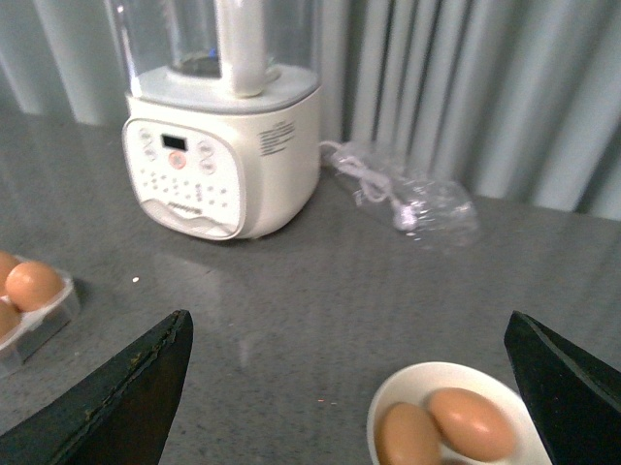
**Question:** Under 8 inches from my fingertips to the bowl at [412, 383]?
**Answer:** no

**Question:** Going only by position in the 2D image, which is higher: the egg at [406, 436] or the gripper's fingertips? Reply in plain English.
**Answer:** The gripper's fingertips are higher in the 2D image.

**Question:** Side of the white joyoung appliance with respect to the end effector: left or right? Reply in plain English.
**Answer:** Hmm, left.

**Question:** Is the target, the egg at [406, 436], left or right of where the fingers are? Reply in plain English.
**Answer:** Going by the photo, right.

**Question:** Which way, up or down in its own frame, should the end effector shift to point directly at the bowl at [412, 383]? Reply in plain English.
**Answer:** Move the gripper down.

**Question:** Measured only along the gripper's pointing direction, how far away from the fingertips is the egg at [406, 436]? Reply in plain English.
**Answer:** About 3.5 inches.

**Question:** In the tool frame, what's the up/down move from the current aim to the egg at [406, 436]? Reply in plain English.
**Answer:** That's 7.4 inches down, gripper frame.

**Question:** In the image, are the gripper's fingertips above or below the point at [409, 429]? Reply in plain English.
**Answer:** In the image, the gripper's fingertips are above the point at [409, 429].

